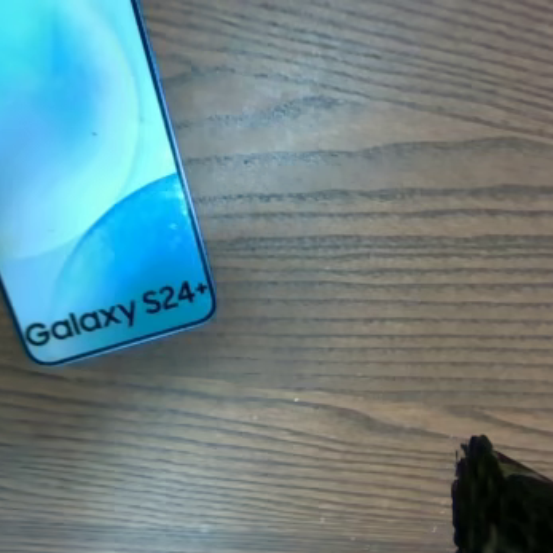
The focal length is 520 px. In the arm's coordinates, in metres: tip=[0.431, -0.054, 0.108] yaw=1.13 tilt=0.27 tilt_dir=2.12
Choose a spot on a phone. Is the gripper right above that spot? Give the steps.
Phone: pixel (37, 66)
Where the gripper would land: (173, 313)
Offset right in the picture ≈ -0.045 m
Offset up in the picture ≈ 0.086 m
Picture right, in the arm's axes = (cos(yaw), sin(yaw)) = (cos(1.13), sin(1.13)) = (0.427, 0.904)
Picture up, in the arm's axes = (-sin(yaw), cos(yaw)) = (-0.904, 0.427)
Move = offset right × picture right + offset up × picture up = -0.045 × (0.427, 0.904) + 0.086 × (-0.904, 0.427) = (-0.097, -0.004) m
Goal = tip + move = (0.431, -0.054) + (-0.097, -0.004) = (0.334, -0.058) m
Distance to move = √((-0.097)² + (-0.004)²) = 0.097 m
Lined up (within 0.02 m)? 0.097 ≥ 0.02, so no
